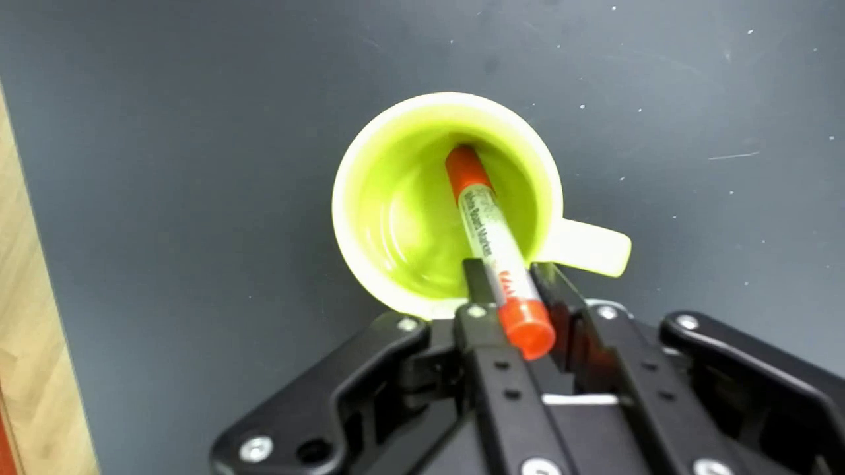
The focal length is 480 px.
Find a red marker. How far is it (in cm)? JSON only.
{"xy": [523, 315], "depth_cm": 13.5}
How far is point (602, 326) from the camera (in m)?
0.120
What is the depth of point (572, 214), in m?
0.267
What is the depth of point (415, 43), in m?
0.277
